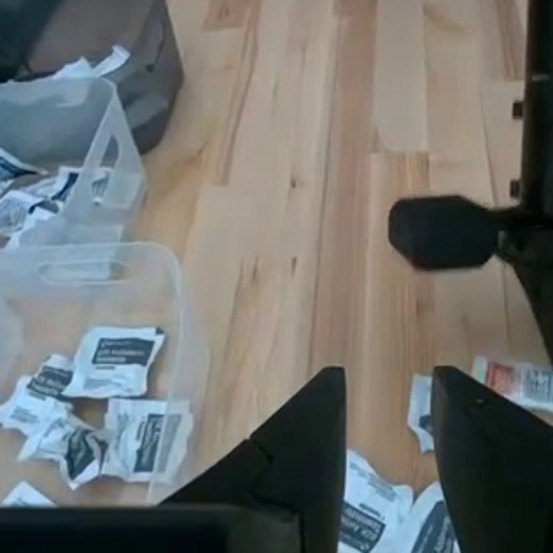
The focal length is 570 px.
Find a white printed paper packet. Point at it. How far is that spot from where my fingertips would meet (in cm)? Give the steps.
Where the fingertips would meet: pixel (392, 397), depth ≈ 11.0 cm
White printed paper packet: pixel (116, 354), depth ≈ 35.7 cm
Ahead = object depth − fingertip depth = 35.7 − 11.0 = 24.7 cm
Right of the fingertips ≈ -15.1 cm
Down from the fingertips ≈ 1.7 cm
Total distance = √(ahead² + right² + down²) = √(24.7² + (-15.1)² + 1.7²) = 29.0 cm
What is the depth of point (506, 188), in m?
0.407
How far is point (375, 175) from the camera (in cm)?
42.8
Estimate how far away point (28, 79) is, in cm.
54.6
